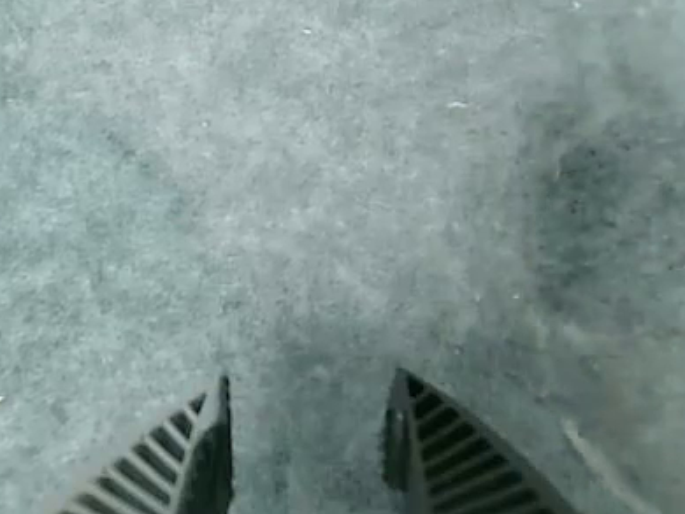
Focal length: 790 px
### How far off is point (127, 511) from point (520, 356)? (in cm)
8.1

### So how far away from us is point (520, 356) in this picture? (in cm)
15.0

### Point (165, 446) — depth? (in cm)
11.0

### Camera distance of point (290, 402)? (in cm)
14.8

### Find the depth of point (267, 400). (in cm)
14.8

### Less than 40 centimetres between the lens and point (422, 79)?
yes

